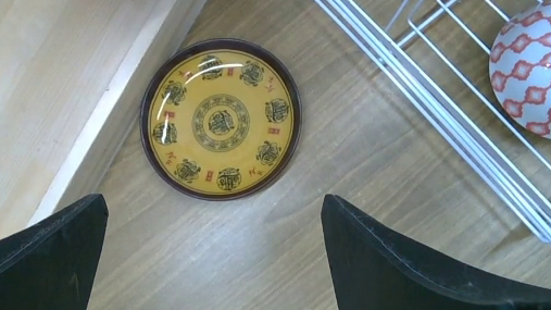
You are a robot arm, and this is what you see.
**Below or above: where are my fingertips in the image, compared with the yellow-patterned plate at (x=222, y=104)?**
below

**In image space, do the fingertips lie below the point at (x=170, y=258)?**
no

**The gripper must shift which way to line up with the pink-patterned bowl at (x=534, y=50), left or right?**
right

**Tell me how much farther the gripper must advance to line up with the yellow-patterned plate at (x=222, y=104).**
approx. 0.211 m

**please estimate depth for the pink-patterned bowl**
approx. 0.303 m

